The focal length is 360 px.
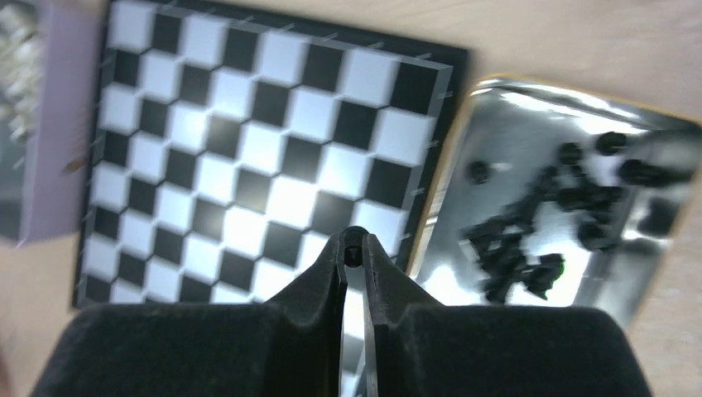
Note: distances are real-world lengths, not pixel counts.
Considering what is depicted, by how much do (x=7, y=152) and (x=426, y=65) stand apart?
0.38m

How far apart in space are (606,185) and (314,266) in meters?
0.20

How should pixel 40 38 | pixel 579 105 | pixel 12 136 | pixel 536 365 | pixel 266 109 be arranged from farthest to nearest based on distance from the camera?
pixel 12 136
pixel 40 38
pixel 266 109
pixel 579 105
pixel 536 365

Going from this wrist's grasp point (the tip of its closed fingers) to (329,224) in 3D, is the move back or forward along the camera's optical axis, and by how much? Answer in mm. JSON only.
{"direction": "forward", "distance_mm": 102}

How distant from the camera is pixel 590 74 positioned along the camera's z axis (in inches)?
8.55

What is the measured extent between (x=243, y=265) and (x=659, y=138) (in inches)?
11.14

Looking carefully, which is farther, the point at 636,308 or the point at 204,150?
the point at 204,150

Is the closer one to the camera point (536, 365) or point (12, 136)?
point (536, 365)

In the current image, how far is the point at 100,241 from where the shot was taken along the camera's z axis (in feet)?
0.99

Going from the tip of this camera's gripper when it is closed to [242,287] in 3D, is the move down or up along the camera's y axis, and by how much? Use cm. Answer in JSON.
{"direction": "down", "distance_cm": 4.8}

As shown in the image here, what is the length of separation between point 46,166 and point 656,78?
42.4 cm

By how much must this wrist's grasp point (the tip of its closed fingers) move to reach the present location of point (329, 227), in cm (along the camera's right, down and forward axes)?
(-1.8, 0.1, 10.3)

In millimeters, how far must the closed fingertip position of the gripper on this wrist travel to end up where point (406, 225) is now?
96

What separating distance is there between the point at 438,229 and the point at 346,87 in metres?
0.11

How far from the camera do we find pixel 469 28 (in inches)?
9.05

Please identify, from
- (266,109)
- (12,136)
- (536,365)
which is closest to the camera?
(536,365)

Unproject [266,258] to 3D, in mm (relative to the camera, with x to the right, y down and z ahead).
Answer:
(-67, 40, 267)

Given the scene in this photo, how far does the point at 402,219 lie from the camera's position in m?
0.24

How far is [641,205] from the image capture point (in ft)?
0.69

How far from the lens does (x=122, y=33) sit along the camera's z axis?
0.895ft

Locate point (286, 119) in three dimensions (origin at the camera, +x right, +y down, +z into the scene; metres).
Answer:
(-0.049, -0.059, 0.249)

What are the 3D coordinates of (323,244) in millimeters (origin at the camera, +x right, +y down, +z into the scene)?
(-24, 28, 255)

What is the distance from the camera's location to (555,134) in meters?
0.22

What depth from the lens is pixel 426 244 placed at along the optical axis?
0.827ft

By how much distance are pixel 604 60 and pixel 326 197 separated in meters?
0.19

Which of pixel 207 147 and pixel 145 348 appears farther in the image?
pixel 207 147

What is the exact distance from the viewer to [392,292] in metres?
0.08
